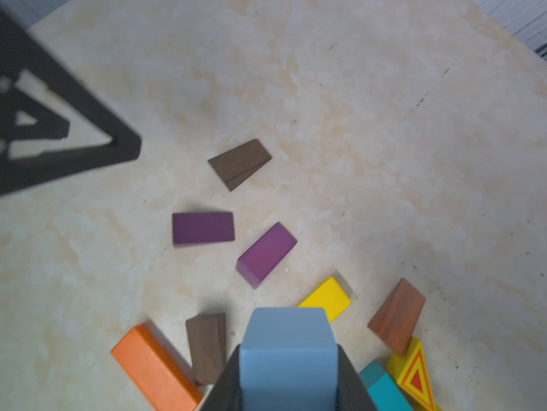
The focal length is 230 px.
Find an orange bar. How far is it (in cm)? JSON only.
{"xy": [168, 390], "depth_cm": 20.2}
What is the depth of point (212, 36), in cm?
29.3
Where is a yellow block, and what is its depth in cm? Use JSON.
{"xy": [328, 297], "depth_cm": 21.7}
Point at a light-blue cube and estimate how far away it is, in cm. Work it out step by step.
Position in the image: (289, 350)
Endpoints: (239, 359), (337, 359)
Span in the image = 337 - 239 = 98 px
Actual span ≈ 3.0 cm
Distance = focal length * actual span / span in the image = 230 * 3.0 / 98 = 7.0 cm
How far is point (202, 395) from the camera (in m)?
0.21
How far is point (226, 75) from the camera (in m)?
0.28
